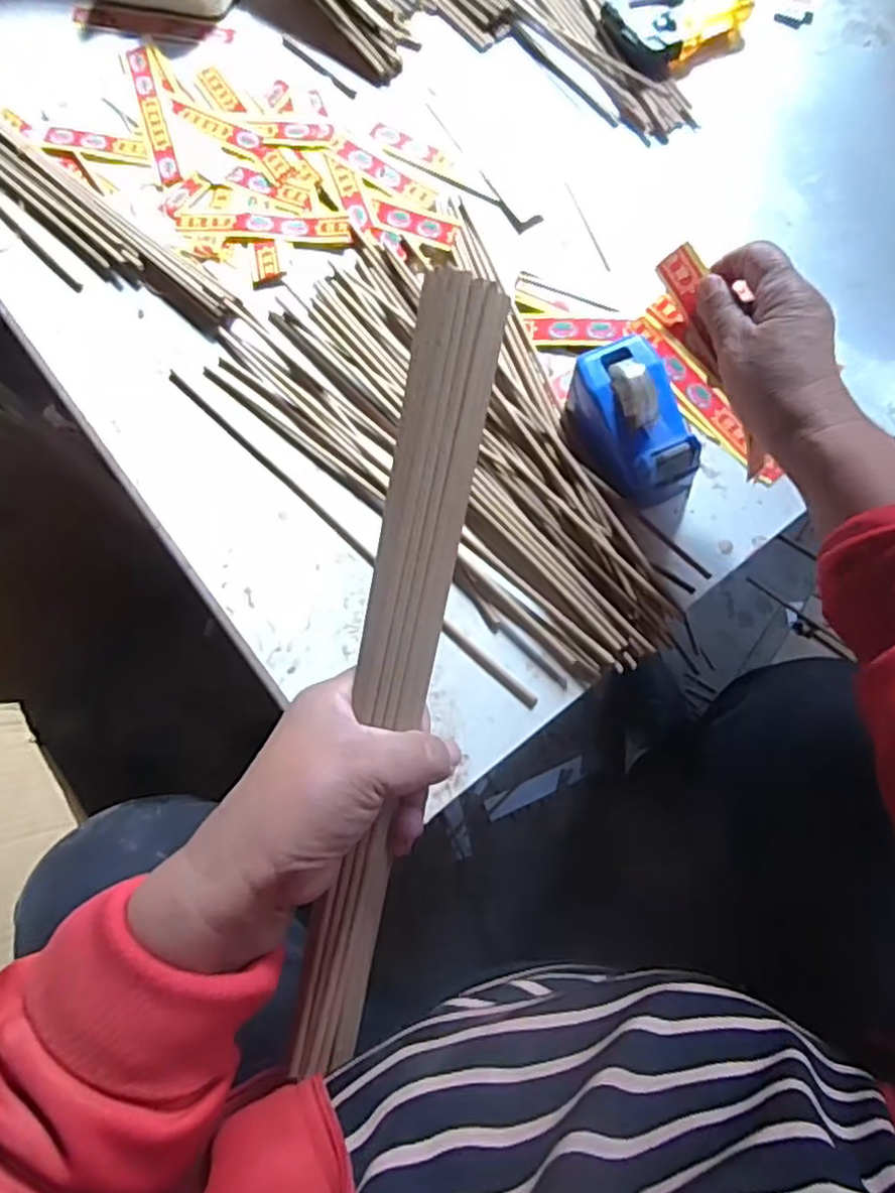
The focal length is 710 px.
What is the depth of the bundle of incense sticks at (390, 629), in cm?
29.7
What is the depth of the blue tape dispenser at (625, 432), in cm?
46.5
